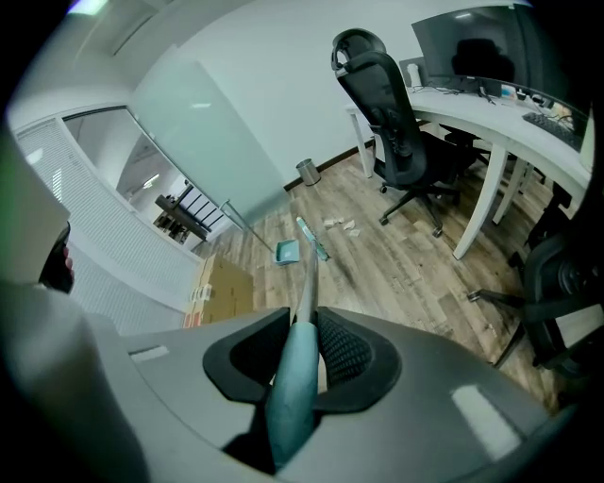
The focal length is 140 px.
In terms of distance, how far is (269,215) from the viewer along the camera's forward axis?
187.0 cm

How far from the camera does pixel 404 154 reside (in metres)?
0.556

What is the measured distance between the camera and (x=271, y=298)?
1.068 metres

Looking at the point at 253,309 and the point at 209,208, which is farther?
the point at 209,208

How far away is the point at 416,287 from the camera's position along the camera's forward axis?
652mm

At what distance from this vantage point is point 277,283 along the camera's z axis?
113.0 centimetres

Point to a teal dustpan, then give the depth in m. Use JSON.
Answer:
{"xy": [285, 252], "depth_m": 1.290}

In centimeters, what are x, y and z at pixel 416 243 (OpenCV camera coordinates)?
(72.0, 3.3, 78.3)

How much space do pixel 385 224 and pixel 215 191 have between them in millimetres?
1900

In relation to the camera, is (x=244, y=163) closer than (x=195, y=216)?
Yes

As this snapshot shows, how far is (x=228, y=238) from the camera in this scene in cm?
209.4

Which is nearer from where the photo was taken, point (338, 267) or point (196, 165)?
point (338, 267)

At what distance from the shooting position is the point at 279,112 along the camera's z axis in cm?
133.4

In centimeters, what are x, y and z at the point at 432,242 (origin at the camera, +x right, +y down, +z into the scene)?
(81.3, 2.6, 72.8)

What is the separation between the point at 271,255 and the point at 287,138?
1.449 meters

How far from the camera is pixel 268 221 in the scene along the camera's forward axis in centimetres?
178.8

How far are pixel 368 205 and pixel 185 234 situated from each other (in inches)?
181.32

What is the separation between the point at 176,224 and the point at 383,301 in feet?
17.267
